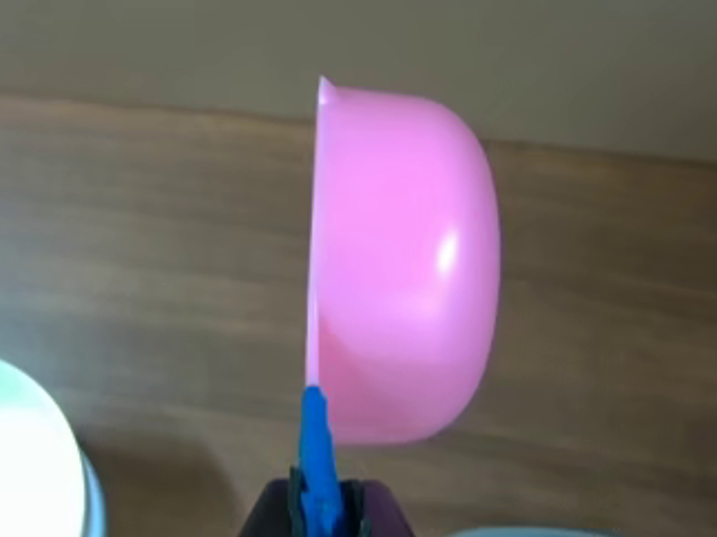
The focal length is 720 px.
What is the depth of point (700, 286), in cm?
50.1
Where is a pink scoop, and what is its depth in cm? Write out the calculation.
Location: (403, 279)
Edges: (309, 260), (499, 270)
Apparent span = √((499 - 309)² + (270 - 260)²) = 190 px
Physical span ≈ 3.2 cm
Depth = focal length · physical span / apparent span = 720 · 3.2 / 190 = 12.1 cm
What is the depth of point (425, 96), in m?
0.515
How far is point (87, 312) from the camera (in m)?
0.491
